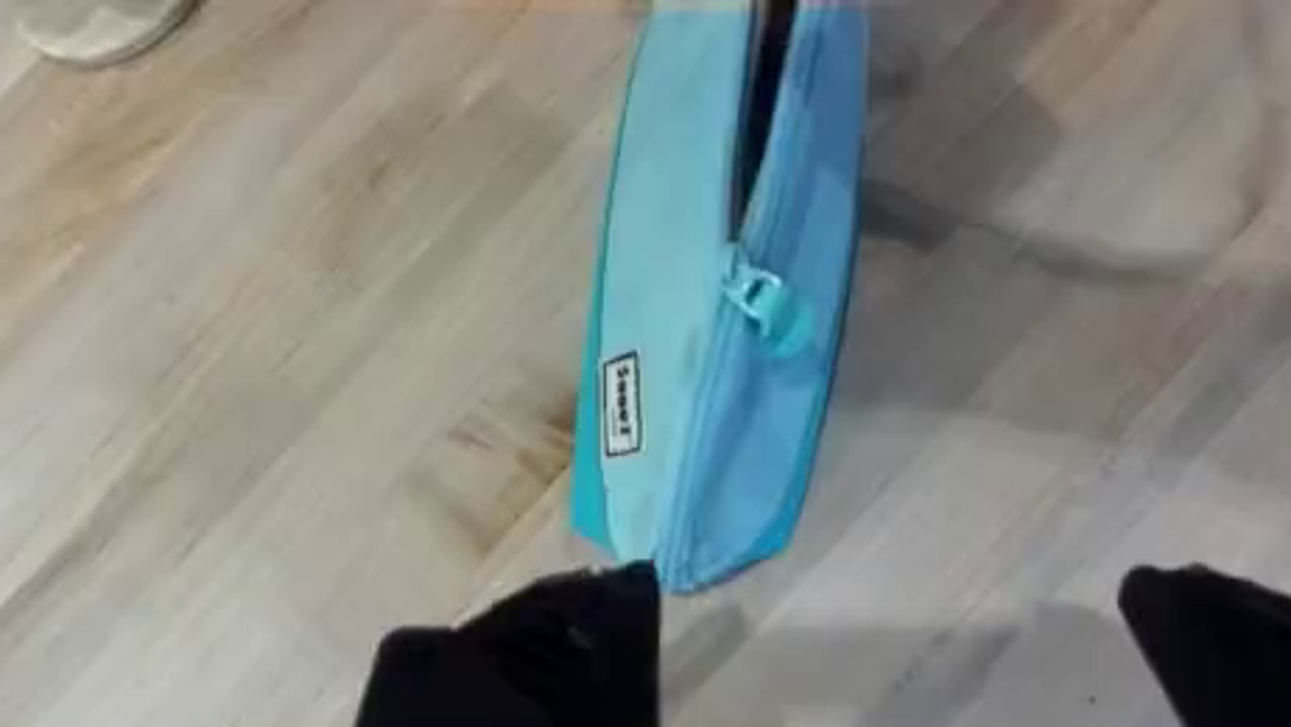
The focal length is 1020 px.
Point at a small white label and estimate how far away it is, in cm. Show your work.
Position in the image: (624, 434)
Opposite edges: (623, 356), (623, 454)
Apparent size = 454 - 356 = 98 px
Real size: about 3.2 cm
Distance from the camera = focal length * real size / apparent size = 1020 * 3.2 / 98 = 33.3 cm
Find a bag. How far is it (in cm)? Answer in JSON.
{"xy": [730, 225], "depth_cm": 27.8}
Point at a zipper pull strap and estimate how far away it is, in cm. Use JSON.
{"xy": [755, 289], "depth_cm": 27.0}
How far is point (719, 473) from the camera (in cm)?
29.1
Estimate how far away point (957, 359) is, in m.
0.36
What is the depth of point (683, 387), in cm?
28.3
